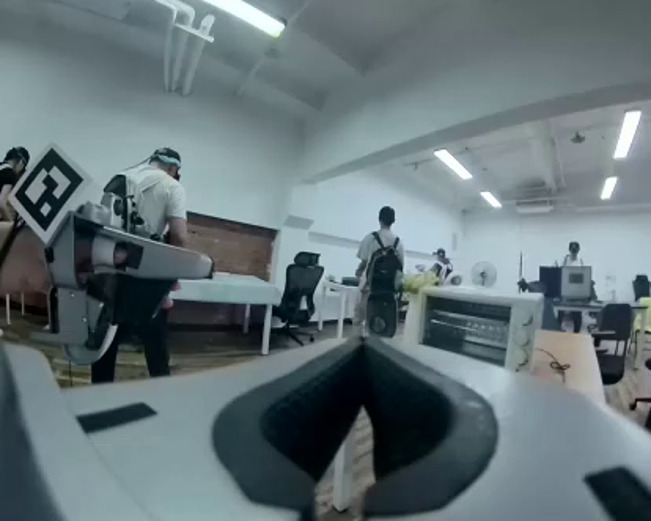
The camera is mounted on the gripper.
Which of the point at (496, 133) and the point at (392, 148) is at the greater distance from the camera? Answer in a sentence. It's the point at (496, 133).
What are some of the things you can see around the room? People, tables, office chairs, a toaster oven, a fan
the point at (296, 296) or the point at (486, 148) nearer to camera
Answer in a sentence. It's the point at (296, 296).
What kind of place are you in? You are in a large indoor workspace with white walls and bright ceiling lights.
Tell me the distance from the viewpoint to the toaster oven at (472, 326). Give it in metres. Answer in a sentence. Its depth is about 0.71 m.
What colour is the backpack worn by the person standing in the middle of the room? Black
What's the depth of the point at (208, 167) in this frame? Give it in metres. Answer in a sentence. It's 2.65 m away.
